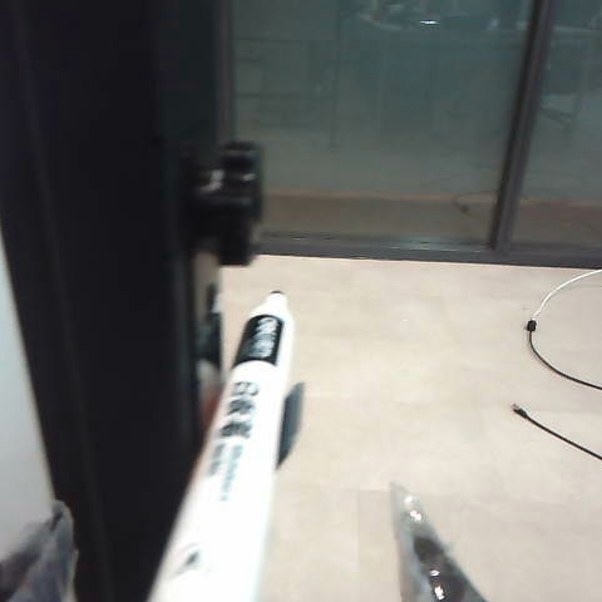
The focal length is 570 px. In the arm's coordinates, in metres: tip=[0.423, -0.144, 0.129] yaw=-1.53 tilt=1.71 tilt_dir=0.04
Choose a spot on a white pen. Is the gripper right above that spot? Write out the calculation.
White pen: pixel (243, 427)
Going straight down, the gripper lands at: (233, 522)
Error right in the image ≈ -0.001 m
Error up in the image ≈ 0.026 m
Image right, in the arm's axes = (cos(yaw), sin(yaw)) = (cos(-1.53), sin(-1.53)) = (0.041, -0.999)
Image up, in the arm's axes = (-sin(yaw), cos(yaw)) = (0.999, 0.041)
Move = error right × image right + error up × image up = -0.001 × (0.041, -0.999) + 0.026 × (0.999, 0.041) = (0.026, 0.002) m
Target = tip + move = (0.423, -0.144) + (0.026, 0.002) = (0.449, -0.142) m
Length of the move = √(0.026² + 0.002²) = 0.026 m
Lined up (within 0.02 m)? 0.026 ≥ 0.02, so no
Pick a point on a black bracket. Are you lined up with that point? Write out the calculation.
Black bracket: pixel (230, 201)
Going straight down, the gripper lands at: (233, 522)
Error right in the image ≈ -0.003 m
Error up in the image ≈ 0.027 m
Image right, in the arm's axes = (cos(yaw), sin(yaw)) = (cos(-1.53), sin(-1.53)) = (0.041, -0.999)
Image up, in the arm's axes = (-sin(yaw), cos(yaw)) = (0.999, 0.041)
Move = error right × image right + error up × image up = -0.003 × (0.041, -0.999) + 0.027 × (0.999, 0.041) = (0.027, 0.004) m
Target = tip + move = (0.423, -0.144) + (0.027, 0.004) = (0.450, -0.140) m
Length of the move = √(0.027² + 0.004²) = 0.027 m
Lined up (within 0.02 m)? 0.027 ≥ 0.02, so no
